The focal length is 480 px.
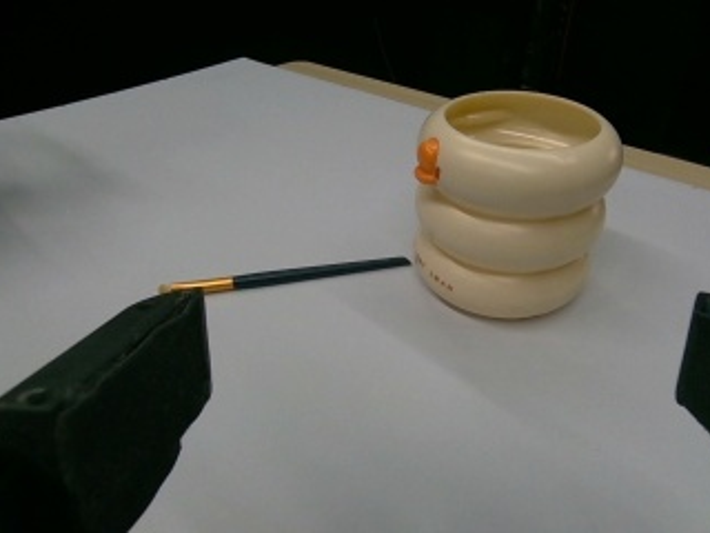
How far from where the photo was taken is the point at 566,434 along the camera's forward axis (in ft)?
0.669

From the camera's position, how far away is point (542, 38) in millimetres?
1580

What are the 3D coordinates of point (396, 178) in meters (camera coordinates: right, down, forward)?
(0.034, -0.072, 0.395)

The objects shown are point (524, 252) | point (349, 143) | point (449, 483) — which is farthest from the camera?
point (349, 143)

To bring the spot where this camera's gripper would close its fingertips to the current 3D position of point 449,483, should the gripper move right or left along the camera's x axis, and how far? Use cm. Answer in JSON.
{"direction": "right", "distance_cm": 2.0}

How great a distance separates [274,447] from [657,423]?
0.170 meters

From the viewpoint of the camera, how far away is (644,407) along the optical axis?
0.210 meters

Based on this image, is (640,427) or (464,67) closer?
(640,427)

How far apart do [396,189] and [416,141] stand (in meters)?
0.093

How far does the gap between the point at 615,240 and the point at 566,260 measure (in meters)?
0.105

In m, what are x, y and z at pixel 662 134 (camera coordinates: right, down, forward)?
(0.908, -0.391, 1.348)

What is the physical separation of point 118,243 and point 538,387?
28.8 centimetres

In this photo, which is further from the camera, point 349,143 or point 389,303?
point 349,143

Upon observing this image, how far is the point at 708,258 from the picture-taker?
0.290 meters

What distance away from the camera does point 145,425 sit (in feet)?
0.226

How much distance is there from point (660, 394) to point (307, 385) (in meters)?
0.168

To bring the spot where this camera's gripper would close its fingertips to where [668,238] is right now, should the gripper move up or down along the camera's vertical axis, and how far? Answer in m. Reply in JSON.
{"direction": "up", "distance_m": 0.025}

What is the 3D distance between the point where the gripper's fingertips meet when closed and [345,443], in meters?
0.124

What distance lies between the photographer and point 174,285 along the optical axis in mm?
300

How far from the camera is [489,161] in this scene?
8.15 inches

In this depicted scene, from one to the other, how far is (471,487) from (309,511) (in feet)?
0.211

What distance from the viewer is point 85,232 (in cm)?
36.2

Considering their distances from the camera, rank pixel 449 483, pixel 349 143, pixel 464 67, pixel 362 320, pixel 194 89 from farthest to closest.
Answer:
pixel 464 67, pixel 194 89, pixel 349 143, pixel 362 320, pixel 449 483

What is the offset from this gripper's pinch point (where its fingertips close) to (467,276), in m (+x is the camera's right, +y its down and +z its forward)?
(0.040, -0.001, 0.135)

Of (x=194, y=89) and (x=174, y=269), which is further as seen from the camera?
(x=194, y=89)

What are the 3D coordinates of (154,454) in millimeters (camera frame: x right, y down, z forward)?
(-29, 27, 71)

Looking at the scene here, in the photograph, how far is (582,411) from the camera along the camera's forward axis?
0.211 meters
